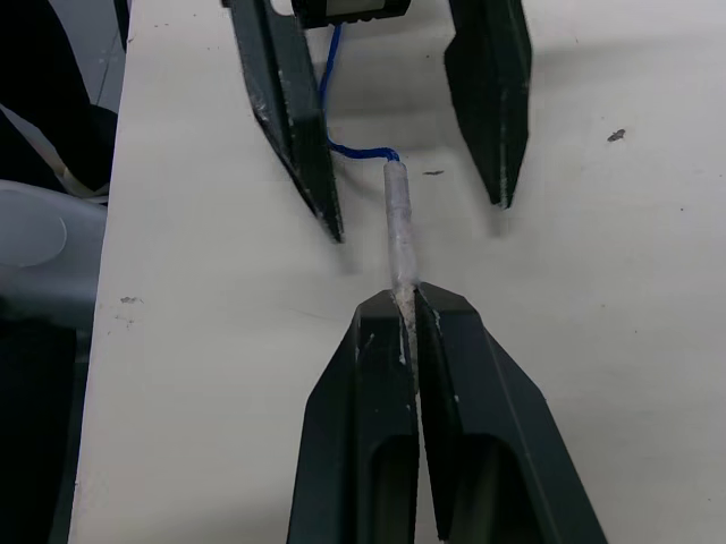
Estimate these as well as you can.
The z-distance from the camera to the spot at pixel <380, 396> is 2.6 inches.
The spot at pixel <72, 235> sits 11.9 inches from the camera.
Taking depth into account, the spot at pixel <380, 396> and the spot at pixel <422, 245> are 2.7 inches apart.
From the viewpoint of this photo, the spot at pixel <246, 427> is 4.2 inches away.
